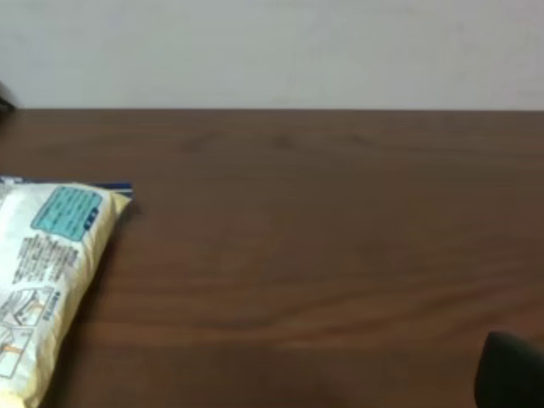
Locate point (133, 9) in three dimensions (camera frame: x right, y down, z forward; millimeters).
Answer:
(-140, -197, 538)

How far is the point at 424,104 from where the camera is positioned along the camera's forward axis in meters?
0.635

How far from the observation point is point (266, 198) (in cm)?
45.5

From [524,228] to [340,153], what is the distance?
0.165 m

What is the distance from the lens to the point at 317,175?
0.492 m

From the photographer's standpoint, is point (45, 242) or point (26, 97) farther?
point (26, 97)

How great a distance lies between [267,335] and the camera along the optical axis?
0.326m

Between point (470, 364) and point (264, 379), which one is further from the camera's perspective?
point (470, 364)

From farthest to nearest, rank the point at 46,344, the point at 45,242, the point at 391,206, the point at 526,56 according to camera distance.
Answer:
the point at 526,56
the point at 391,206
the point at 45,242
the point at 46,344

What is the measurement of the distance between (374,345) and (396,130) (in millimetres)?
310

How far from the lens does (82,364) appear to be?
0.294 metres

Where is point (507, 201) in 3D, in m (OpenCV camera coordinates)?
(0.187, -0.003, 0.478)

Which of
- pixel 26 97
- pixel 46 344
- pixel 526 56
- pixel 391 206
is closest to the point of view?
pixel 46 344

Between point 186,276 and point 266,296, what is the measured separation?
55 millimetres

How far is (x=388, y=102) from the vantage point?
2.062 feet

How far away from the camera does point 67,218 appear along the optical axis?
0.340 metres

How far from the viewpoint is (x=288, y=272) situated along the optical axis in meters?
0.376

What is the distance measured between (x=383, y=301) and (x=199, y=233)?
13.6cm

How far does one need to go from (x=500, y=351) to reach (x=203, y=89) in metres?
0.531

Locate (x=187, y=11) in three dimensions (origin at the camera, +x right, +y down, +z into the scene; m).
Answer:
(-0.085, -0.195, 0.547)

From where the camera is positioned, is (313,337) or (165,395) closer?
(165,395)

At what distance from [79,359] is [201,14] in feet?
1.245

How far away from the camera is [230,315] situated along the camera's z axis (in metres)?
0.338
